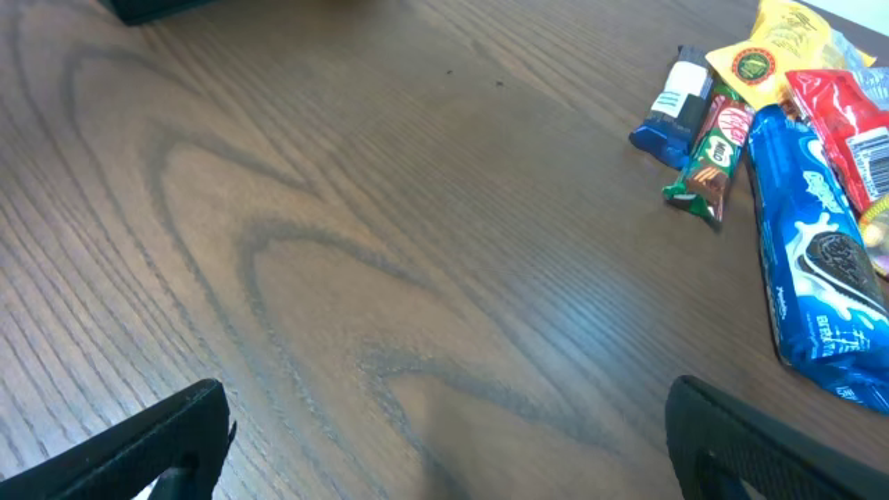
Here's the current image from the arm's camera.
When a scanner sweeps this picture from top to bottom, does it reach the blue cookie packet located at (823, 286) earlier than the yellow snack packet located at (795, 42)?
No
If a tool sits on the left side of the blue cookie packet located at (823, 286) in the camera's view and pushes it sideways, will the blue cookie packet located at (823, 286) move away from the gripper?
Yes
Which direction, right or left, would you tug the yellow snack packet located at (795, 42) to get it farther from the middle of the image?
Right
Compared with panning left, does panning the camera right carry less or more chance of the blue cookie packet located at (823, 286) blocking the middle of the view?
More
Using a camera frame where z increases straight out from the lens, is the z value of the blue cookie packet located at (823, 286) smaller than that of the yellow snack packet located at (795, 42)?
Yes
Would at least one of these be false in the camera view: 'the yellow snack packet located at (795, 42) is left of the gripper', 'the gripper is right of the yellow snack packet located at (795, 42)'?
Yes
